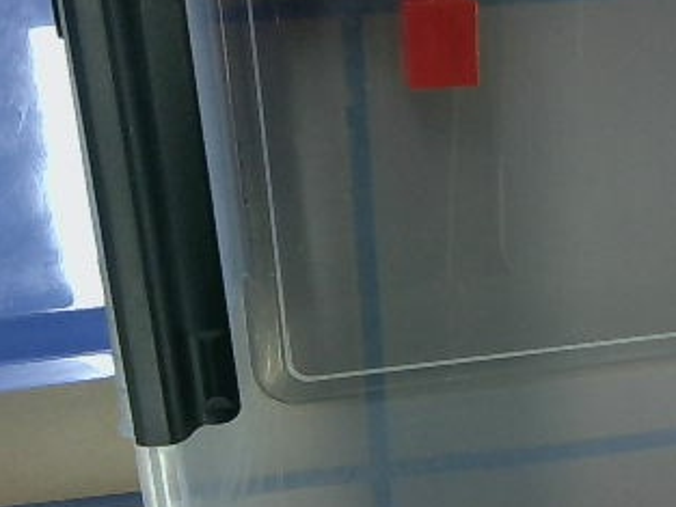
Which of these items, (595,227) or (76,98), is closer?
(76,98)

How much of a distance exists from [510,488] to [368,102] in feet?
0.713

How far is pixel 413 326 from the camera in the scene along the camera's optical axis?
0.496 m

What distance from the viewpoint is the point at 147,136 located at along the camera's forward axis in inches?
11.24

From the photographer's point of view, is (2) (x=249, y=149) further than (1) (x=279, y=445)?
No

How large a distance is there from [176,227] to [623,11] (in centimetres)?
26.4

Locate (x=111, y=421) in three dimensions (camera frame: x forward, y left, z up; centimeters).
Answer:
(49.9, 11.0, -8.2)

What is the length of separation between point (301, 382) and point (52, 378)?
117 mm

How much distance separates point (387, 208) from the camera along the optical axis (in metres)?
0.477

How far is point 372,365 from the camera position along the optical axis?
0.500 meters

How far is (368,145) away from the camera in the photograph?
46.7cm

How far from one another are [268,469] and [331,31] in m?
0.220

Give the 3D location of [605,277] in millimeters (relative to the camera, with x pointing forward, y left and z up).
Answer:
(495, -133, -12)

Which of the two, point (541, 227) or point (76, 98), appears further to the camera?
point (541, 227)

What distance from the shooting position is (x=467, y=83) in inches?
16.56

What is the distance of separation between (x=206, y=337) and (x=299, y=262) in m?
0.177

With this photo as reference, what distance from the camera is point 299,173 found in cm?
46.9

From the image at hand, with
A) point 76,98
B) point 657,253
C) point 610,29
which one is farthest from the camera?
point 657,253

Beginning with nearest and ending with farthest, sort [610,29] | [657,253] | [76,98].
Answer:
[76,98]
[610,29]
[657,253]

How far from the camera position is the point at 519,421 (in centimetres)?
51.5

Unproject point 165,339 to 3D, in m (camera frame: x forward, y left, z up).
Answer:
(0.303, 0.051, -0.026)

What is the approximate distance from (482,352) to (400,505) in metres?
0.093

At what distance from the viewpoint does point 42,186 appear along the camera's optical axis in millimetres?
461
